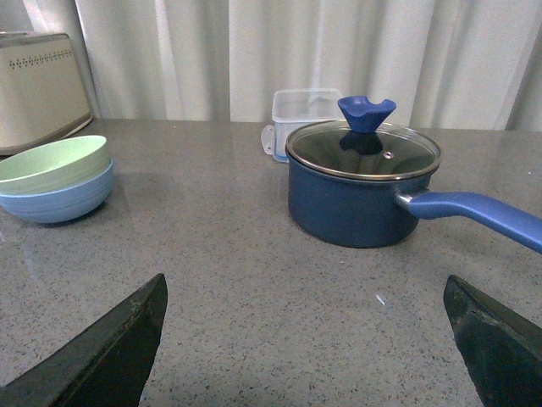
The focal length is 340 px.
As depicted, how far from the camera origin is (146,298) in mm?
85

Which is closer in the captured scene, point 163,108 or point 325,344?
point 325,344

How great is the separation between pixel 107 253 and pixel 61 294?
0.061m

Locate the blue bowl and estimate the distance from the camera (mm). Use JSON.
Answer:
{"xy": [55, 200], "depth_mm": 358}

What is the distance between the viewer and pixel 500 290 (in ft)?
1.005

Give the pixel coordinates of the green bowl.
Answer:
(52,165)

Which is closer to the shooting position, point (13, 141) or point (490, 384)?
point (490, 384)

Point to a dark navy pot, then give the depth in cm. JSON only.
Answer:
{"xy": [362, 182], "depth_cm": 31.0}

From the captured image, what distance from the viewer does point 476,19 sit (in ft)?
2.018

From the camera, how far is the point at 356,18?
626 mm

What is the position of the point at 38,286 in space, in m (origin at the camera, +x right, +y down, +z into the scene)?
(-0.218, 0.073, 0.312)

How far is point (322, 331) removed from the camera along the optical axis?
267mm

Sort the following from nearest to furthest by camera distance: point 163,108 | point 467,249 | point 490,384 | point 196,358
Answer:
point 490,384 → point 196,358 → point 467,249 → point 163,108

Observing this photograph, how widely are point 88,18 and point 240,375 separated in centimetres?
73.0

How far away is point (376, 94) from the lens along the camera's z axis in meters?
0.703

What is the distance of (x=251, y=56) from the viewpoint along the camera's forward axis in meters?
0.675

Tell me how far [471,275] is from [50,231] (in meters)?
0.455

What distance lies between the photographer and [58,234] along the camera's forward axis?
38.3 cm

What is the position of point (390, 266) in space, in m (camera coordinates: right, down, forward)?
(0.119, 0.059, 0.334)

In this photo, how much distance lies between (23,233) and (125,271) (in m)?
0.158
